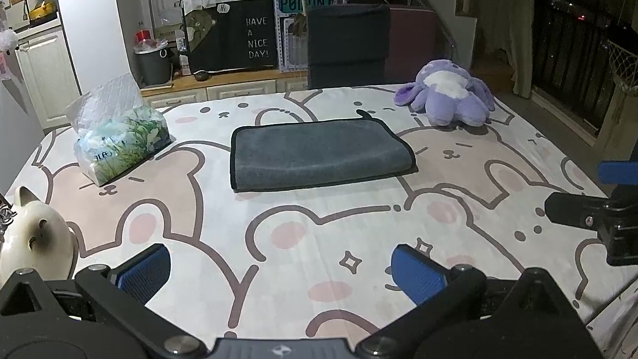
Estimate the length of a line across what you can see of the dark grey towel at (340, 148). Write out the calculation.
Real size: about 29.3 cm
Opposite edges: (229, 164), (403, 140)
Size in pixels = sqrt((403 - 229)^2 + (164 - 140)^2) = 176 px
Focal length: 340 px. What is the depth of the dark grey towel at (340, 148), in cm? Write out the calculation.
Depth = focal length * real size / size in pixels = 340 * 29.3 / 176 = 56.6 cm
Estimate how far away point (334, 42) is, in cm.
129.9
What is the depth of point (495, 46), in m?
2.591
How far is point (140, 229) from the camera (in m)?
0.448
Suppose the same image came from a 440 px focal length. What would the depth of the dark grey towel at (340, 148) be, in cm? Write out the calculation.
Depth = focal length * real size / size in pixels = 440 * 29.3 / 176 = 73.2 cm
